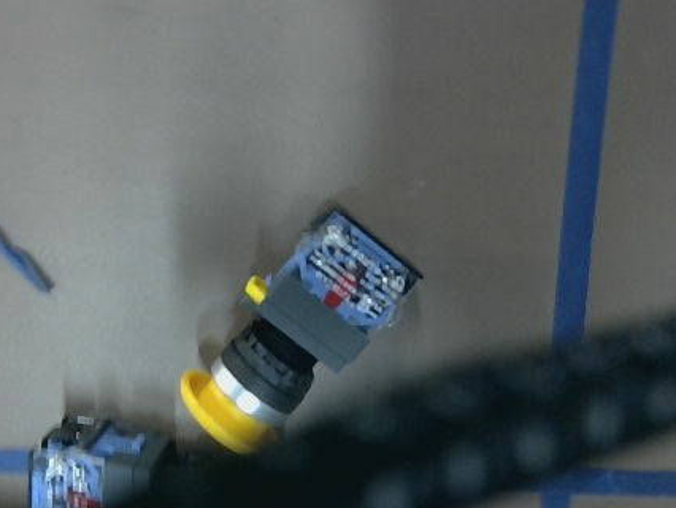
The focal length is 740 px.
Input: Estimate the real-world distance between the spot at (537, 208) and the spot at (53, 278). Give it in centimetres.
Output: Around 16.1 cm
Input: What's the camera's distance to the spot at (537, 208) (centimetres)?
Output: Around 24.1 cm
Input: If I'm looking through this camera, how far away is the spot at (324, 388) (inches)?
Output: Around 10.0 in
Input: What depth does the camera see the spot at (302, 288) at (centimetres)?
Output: Around 21.8 cm
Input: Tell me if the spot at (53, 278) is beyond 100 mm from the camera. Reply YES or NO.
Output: YES
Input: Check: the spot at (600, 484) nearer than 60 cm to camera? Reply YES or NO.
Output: YES
